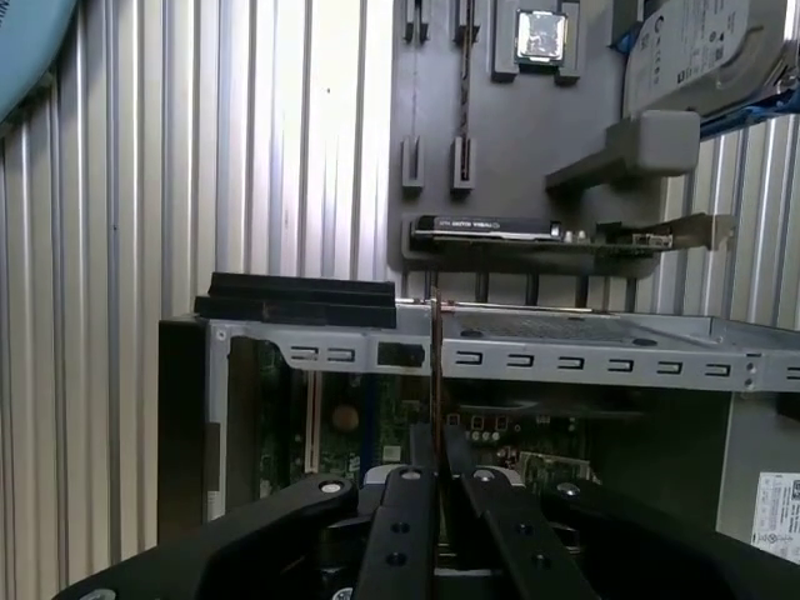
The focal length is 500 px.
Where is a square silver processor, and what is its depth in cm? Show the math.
Pixel: (540, 28)
Edge pixels: (516, 35), (564, 40)
Size in the image = √((564 - 516)² + (40 - 35)²) = 48 px
Actual size ≈ 3.4 cm
Distance from the camera = focal length · actual size / size in the image = 500 · 3.4 / 48 = 35.4 cm
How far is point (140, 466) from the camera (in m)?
0.381
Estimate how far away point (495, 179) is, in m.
0.362
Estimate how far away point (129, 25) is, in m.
0.350
